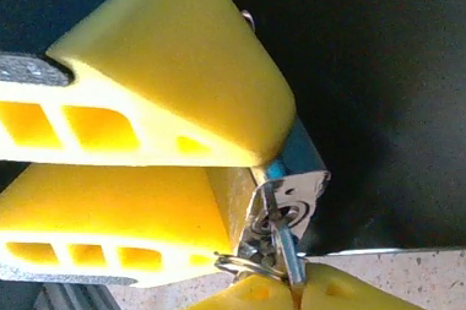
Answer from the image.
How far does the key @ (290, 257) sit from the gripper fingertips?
The fingertips are 0.5 in from the key @ (290, 257).

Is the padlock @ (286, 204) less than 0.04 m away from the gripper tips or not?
yes

